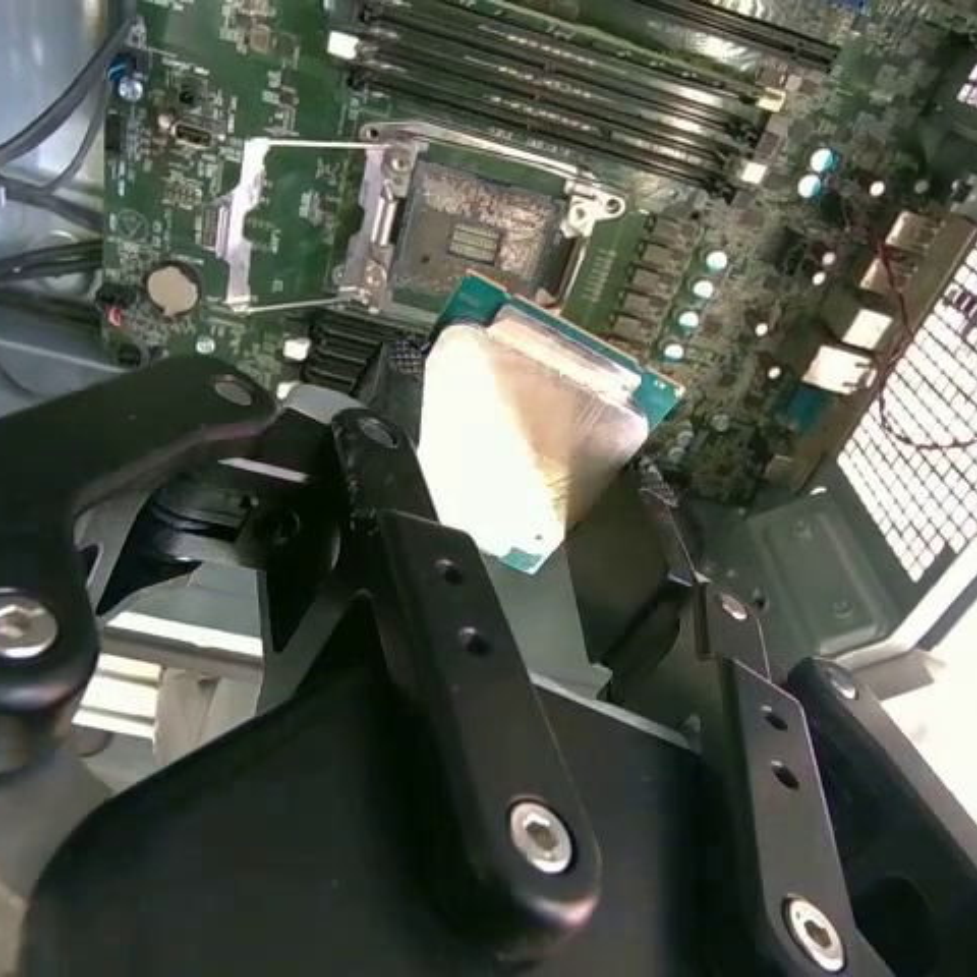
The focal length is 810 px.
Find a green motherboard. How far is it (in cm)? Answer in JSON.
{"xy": [735, 143], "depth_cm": 28.8}
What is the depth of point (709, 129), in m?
0.288
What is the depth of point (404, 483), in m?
0.103
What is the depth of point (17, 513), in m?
0.072
